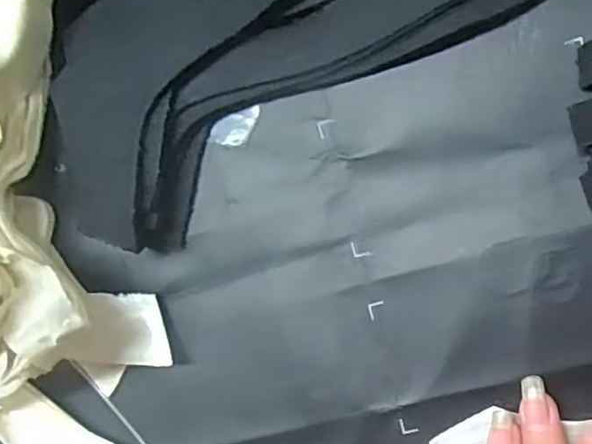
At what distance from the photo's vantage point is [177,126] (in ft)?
0.840

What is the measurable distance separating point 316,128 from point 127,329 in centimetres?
11.1

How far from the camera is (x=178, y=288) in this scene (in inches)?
10.54

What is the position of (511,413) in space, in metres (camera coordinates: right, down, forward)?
(0.078, 0.070, 0.207)

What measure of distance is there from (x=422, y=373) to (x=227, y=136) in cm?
11.8

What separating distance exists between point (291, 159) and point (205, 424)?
0.375 ft

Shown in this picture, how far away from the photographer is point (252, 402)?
255mm

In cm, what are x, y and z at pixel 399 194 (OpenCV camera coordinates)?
(4.1, -1.0, 23.4)

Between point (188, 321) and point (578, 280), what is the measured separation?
157 millimetres

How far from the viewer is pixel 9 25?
260 mm

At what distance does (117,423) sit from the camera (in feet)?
0.907

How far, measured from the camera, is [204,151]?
260 mm

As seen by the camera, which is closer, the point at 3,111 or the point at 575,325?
the point at 575,325

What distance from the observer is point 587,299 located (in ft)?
0.673

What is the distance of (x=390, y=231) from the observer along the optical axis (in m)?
0.235

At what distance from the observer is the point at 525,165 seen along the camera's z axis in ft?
0.705

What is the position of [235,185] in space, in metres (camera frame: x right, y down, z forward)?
(-0.020, -0.012, 0.254)

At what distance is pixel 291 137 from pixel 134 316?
9.5 cm

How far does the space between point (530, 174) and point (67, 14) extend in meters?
0.182
